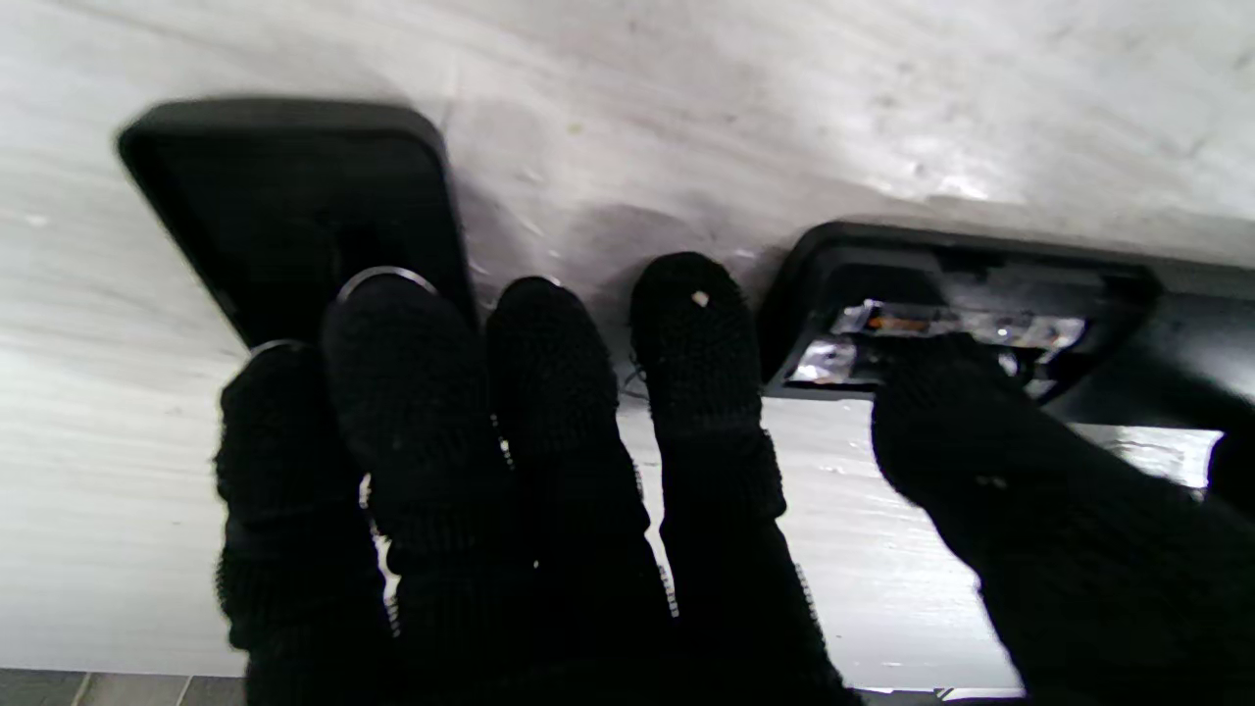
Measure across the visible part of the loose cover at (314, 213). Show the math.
Physical size ≈ 4.0 cm
Opposite edges: (165, 228), (454, 200)
Size in pixels = √((454 - 165)² + (228 - 200)²) = 290 px
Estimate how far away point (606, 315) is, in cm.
9.6
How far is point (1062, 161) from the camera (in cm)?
7.6
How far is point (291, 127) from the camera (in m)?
0.064
